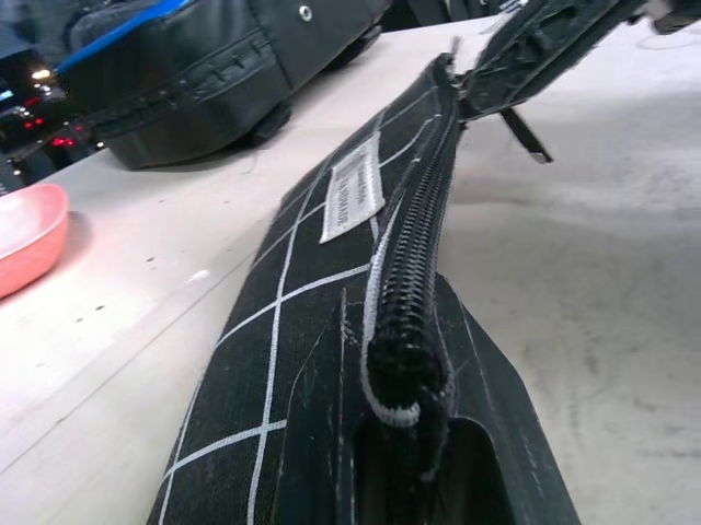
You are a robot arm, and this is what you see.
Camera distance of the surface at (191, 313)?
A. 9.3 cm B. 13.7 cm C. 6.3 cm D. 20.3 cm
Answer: D
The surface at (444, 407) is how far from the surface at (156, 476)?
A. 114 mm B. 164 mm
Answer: A
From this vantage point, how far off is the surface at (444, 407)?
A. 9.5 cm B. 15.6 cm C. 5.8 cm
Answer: C
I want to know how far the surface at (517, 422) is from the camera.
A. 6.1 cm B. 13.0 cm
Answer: A
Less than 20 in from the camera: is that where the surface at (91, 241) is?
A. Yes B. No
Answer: A
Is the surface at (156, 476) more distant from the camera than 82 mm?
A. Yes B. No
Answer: A
